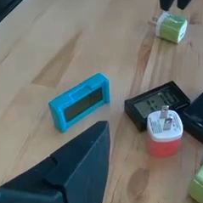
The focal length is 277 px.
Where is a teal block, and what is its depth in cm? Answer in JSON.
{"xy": [79, 101], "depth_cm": 27.1}
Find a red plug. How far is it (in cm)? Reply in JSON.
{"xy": [162, 134], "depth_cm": 24.0}
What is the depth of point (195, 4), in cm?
46.2
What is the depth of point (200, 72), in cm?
34.6
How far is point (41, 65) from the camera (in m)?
0.343
